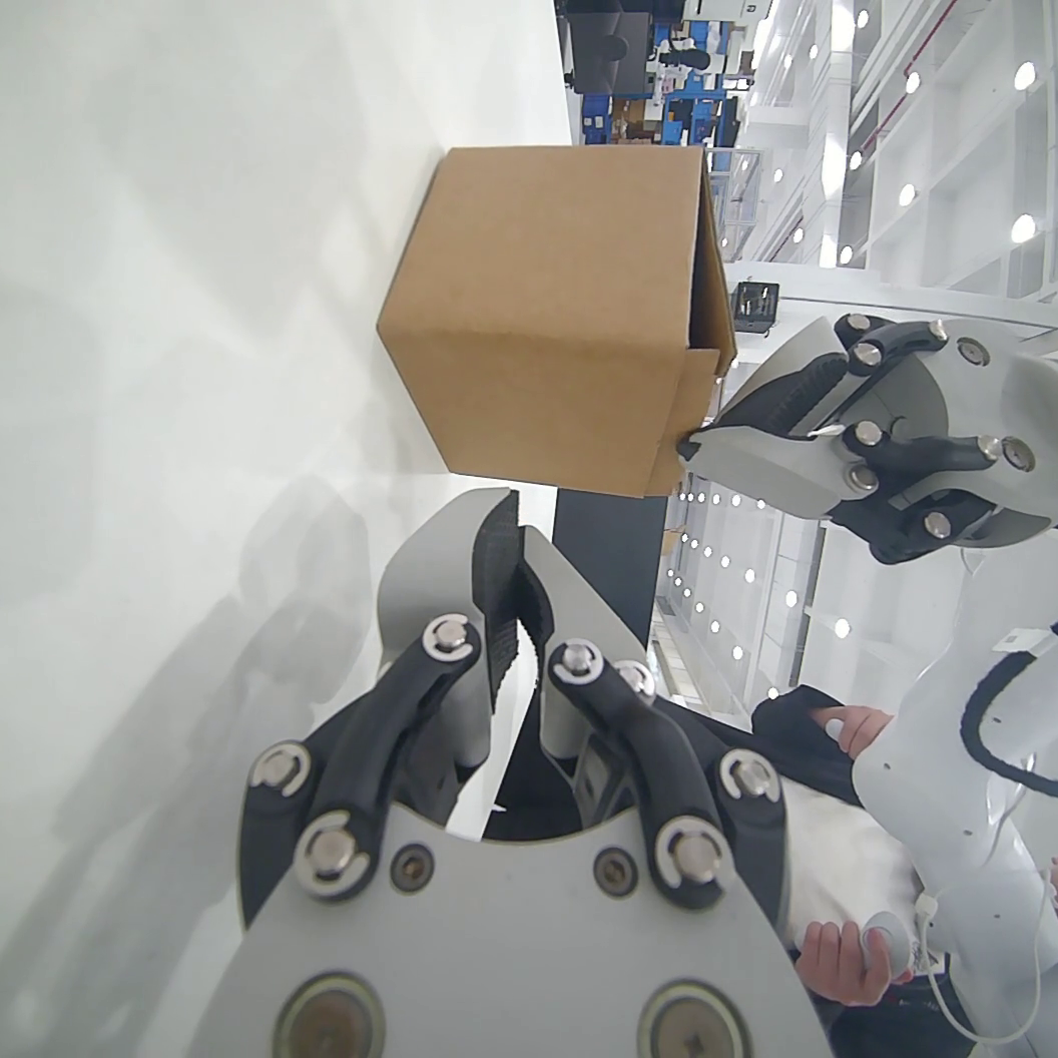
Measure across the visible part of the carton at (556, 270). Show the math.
Real size ≈ 11.0 cm
Opposite edges: (556, 146), (556, 486)
Size in the image = 486 - 146 = 340 px
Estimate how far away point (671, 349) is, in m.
0.117
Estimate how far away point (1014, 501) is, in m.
0.134
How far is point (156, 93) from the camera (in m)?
0.059
